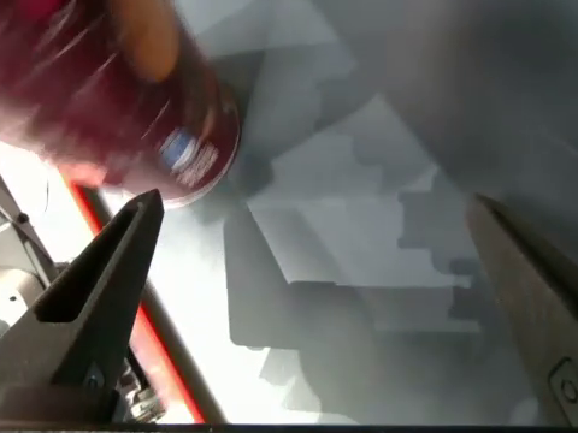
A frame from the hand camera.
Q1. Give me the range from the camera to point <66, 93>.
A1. 9.1 centimeters

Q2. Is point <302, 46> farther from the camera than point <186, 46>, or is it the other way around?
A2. point <302, 46>

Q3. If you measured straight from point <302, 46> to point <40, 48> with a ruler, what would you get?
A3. 14.8 centimeters

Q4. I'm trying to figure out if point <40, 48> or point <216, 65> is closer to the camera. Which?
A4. point <40, 48>

